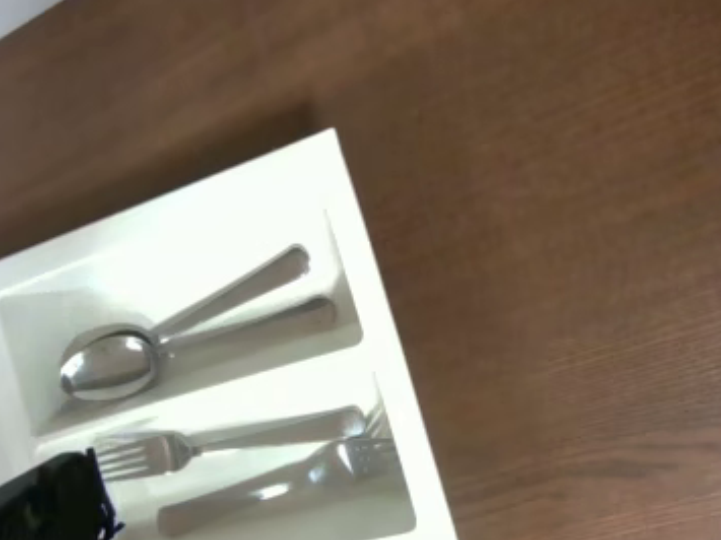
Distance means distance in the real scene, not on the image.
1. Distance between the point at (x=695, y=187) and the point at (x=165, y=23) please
14.0in
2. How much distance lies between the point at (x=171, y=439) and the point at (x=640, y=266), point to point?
12.4in
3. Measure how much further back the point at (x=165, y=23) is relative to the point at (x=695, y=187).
4.7in
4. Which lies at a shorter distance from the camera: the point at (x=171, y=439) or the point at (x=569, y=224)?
the point at (x=569, y=224)
